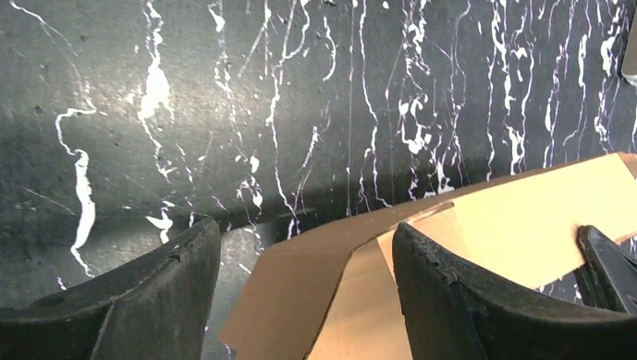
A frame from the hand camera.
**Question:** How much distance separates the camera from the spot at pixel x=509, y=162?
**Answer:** About 37.4 cm

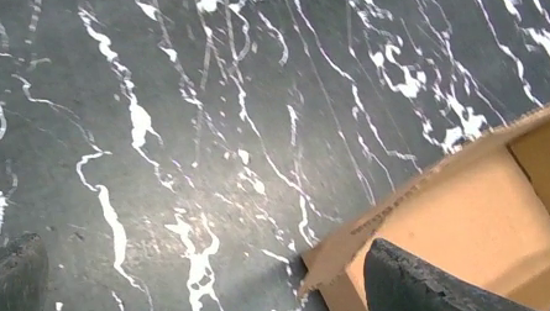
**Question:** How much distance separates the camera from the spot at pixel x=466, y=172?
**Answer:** About 38.4 cm

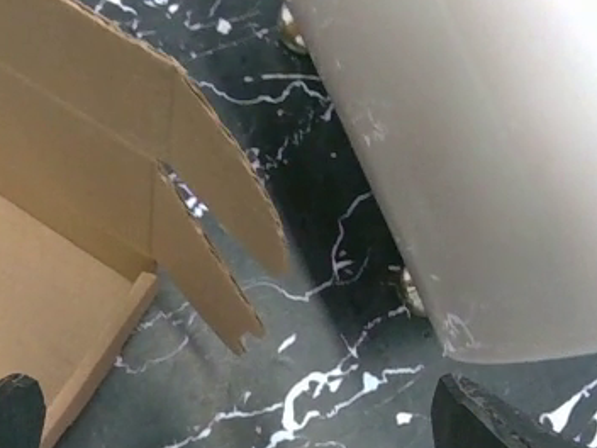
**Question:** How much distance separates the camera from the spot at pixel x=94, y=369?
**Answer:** About 26.0 cm

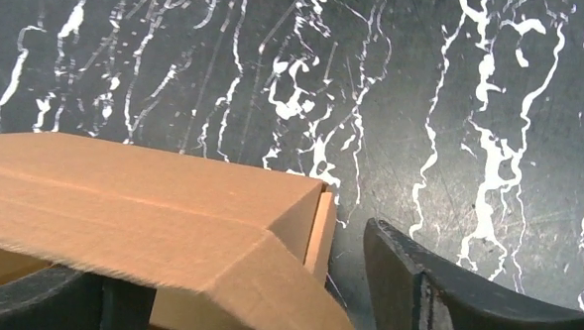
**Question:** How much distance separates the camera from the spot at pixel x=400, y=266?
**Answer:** About 10.8 cm

